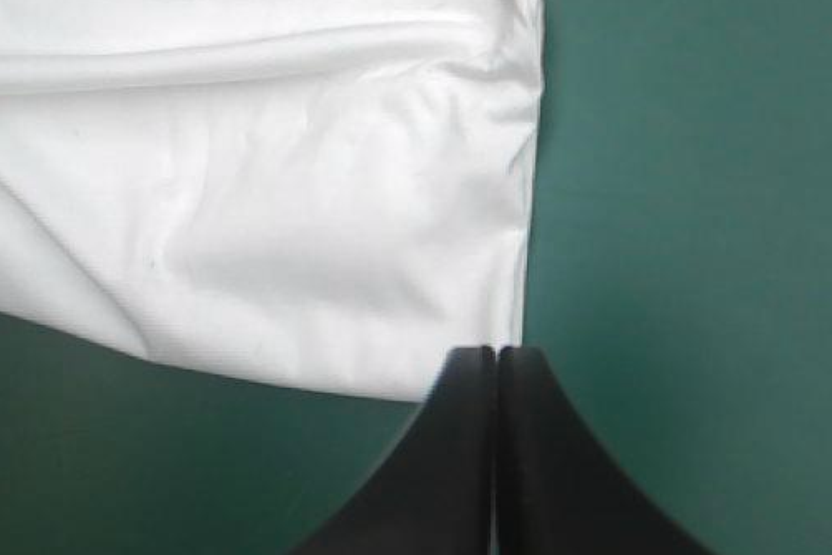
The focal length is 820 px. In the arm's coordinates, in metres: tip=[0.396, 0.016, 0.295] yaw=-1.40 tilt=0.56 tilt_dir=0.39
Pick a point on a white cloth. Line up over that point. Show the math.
White cloth: pixel (246, 138)
Where the gripper would land: (555, 369)
Error right in the picture ≈ -0.133 m
Error up in the picture ≈ 0.095 m
Picture right, in the arm's axes = (cos(yaw), sin(yaw)) = (cos(-1.40), sin(-1.40)) = (0.170, -0.985)
Picture up, in the arm's axes = (-sin(yaw), cos(yaw)) = (0.985, 0.170)
Move = error right · picture right + error up · picture up = -0.133 · (0.170, -0.985) + 0.095 · (0.985, 0.170) = (0.071, 0.147) m
Goal = tip + move = (0.396, 0.016) + (0.071, 0.147) = (0.467, 0.163) m
Distance to move = √(0.071² + 0.147²) = 0.163 m
Already lined up (within 0.02 m)? 0.163 ≥ 0.02, so no
